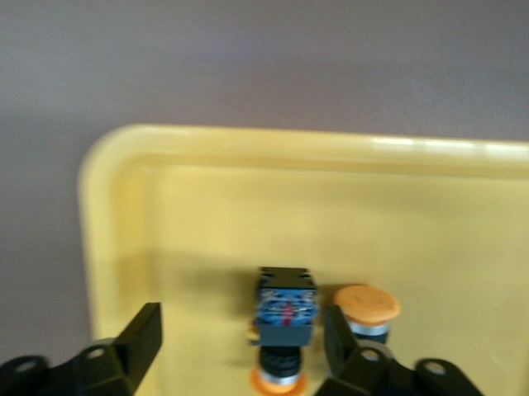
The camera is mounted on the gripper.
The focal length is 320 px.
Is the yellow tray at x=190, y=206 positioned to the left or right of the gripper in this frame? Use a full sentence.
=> In the photo, the yellow tray is found to the left of the gripper.
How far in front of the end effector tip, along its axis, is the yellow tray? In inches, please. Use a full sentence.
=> The along-axis distance from the fingertips to the yellow tray works out to 1.7 in.
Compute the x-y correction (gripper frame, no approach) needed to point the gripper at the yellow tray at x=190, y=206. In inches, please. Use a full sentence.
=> The in-plane displacement from the gripper axis to the yellow tray at x=190, y=206 amounts to 1.4 in to the left and 2.0 in up.
